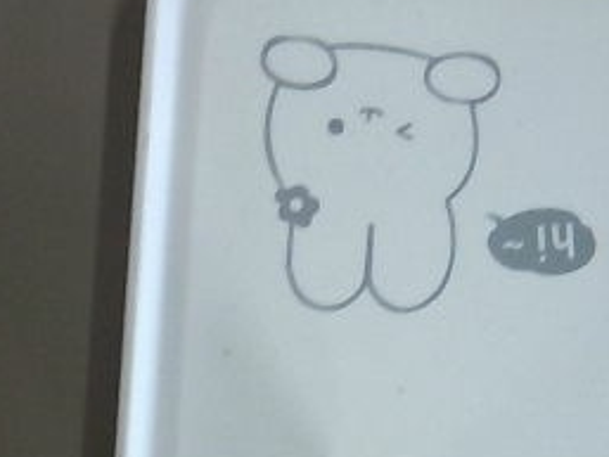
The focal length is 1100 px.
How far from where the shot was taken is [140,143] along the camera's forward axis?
0.255 metres

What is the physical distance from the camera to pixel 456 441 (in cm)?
27.5

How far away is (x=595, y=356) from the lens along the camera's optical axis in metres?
0.287

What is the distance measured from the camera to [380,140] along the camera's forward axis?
272 mm

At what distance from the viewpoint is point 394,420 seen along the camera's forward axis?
27.1 centimetres

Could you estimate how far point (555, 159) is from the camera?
0.935 ft

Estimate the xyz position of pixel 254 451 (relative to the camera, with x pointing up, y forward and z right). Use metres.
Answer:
(-0.053, 0.261, -0.012)

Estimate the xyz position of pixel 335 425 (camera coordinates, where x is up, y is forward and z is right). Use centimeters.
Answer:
(-4.8, 26.6, 0.7)

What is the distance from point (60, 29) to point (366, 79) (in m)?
0.074

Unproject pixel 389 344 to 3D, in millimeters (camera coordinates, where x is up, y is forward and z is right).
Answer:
(-28, 271, 21)

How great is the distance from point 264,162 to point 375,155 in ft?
0.092

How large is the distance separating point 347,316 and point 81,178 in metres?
0.072

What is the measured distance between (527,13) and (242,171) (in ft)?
0.272

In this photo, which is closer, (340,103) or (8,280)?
(8,280)

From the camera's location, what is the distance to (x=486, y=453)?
0.278m

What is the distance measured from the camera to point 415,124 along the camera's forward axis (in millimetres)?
275

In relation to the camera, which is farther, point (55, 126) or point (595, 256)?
point (595, 256)

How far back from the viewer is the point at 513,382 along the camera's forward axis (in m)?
0.280

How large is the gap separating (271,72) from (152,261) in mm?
53

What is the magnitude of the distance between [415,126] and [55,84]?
0.088m

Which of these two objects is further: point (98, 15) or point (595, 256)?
point (595, 256)
